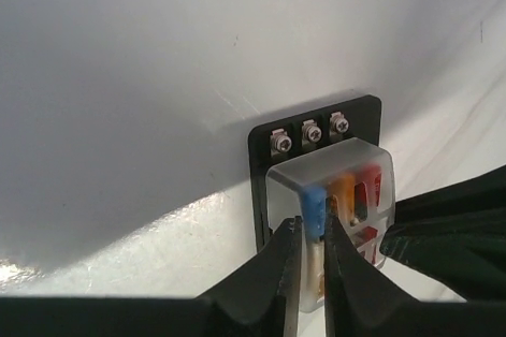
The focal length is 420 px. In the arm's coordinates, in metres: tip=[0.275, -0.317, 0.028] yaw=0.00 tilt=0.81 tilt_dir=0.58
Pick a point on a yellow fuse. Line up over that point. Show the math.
Yellow fuse: at (341, 190)
Going straight down, the gripper lands at: (271, 206)
Error right in the image ≈ 0.021 m
Error up in the image ≈ 0.006 m
Image right, in the arm's axes = (cos(yaw), sin(yaw)) = (cos(0.00), sin(0.00)) = (1.000, 0.000)
Image up, in the arm's axes = (-sin(yaw), cos(yaw)) = (0.000, 1.000)
Move = error right · image right + error up · image up = 0.021 · (1.000, 0.000) + 0.006 · (0.000, 1.000) = (0.021, 0.006) m
Target = tip + move = (0.275, -0.317) + (0.021, 0.006) = (0.296, -0.311) m
Length of the move = √(0.021² + 0.006²) = 0.022 m
Lined up already (within 0.02 m)? 0.022 ≥ 0.02, so no
